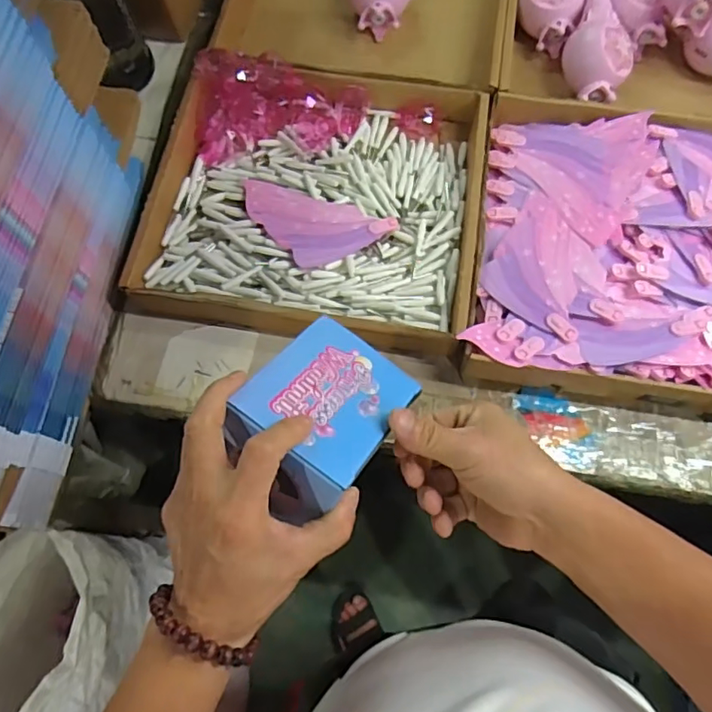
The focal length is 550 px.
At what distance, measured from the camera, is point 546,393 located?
615mm

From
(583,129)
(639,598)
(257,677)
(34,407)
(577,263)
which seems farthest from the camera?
(257,677)

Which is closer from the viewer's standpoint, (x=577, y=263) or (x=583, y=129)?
(x=577, y=263)

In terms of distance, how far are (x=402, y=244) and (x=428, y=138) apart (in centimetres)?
17.6

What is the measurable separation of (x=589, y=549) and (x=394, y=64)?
0.700 meters

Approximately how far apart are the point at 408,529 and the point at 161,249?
867mm

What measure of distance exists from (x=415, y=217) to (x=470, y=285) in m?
0.134

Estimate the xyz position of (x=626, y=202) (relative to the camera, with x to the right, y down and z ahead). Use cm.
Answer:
(30.4, -17.3, 61.7)

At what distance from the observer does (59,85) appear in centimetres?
51.8

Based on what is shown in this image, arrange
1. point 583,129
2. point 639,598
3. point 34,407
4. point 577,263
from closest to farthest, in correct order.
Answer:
point 639,598 < point 34,407 < point 577,263 < point 583,129

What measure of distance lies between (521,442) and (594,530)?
0.062 m

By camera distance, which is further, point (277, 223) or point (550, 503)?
point (277, 223)

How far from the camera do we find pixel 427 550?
4.113 feet

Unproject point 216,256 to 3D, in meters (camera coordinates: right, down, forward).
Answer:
(-0.163, -0.116, 0.641)

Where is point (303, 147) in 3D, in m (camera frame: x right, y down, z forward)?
(-0.067, -0.269, 0.707)

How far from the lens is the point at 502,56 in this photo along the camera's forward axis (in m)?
0.706

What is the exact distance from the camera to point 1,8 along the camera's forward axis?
43.0cm

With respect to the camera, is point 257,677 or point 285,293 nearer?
point 285,293

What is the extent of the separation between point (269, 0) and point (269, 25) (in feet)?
0.147

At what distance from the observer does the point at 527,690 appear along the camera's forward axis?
30.0 cm

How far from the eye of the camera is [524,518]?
32.4cm

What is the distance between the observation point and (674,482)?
573mm

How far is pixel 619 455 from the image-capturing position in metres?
0.586
